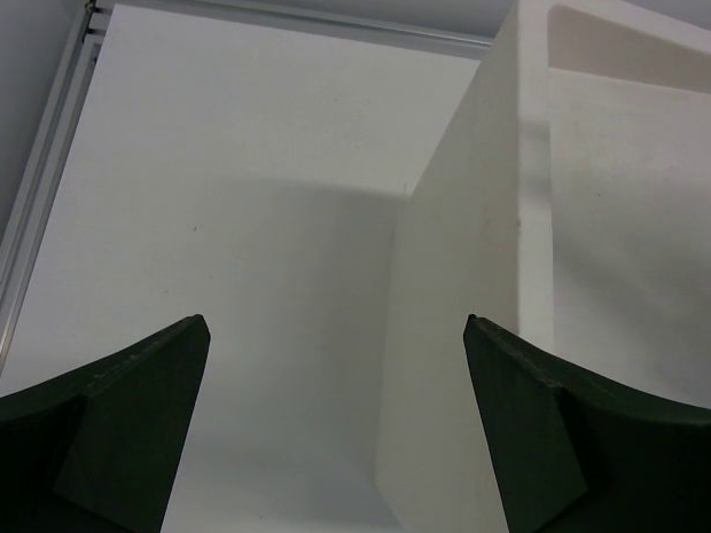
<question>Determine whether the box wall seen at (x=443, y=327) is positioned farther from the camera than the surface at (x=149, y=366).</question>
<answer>Yes</answer>
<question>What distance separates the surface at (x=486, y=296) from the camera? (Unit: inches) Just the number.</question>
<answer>7.3</answer>
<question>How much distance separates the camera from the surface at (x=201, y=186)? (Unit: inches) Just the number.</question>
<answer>17.7</answer>
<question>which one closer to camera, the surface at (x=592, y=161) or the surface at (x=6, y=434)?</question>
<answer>surface at (x=6, y=434)</answer>
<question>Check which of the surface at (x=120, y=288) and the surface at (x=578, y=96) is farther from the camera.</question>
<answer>surface at (x=120, y=288)</answer>
